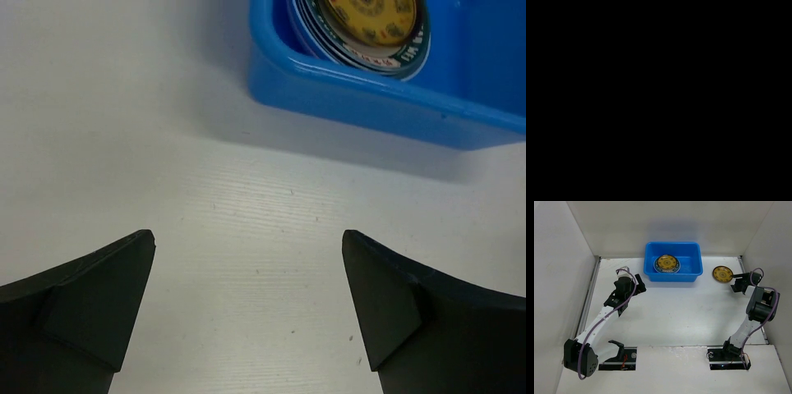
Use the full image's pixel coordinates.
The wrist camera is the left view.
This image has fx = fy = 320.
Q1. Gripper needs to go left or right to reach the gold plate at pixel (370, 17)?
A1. right

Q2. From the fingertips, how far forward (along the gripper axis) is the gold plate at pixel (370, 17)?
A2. 32.4 cm

